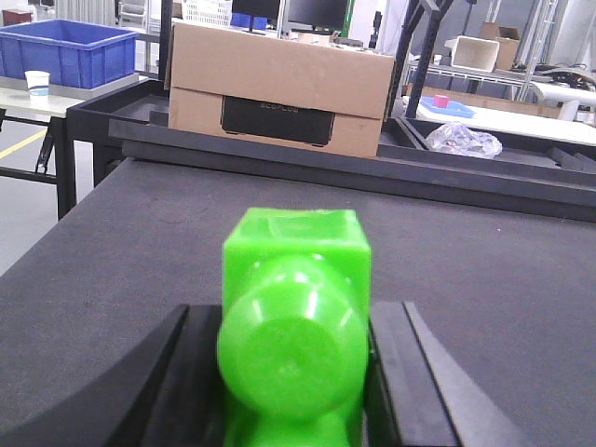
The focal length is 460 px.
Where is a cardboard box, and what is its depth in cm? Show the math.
Position in the image: (280, 88)
Endpoints: (171, 74), (384, 109)
Apparent size = √((384 - 171)² + (109 - 74)²) = 216 px
Physical size ≈ 44.6 cm
Depth = focal length · physical size / apparent size = 460 · 44.6 / 216 = 95.0 cm
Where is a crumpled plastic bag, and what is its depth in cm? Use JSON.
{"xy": [462, 141], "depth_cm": 165.9}
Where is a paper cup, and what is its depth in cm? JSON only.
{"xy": [37, 81], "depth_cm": 138.9}
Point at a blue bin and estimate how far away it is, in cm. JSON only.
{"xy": [70, 50], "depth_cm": 142.2}
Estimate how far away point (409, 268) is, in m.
0.735
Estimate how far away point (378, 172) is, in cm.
99.7
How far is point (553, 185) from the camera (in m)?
1.011
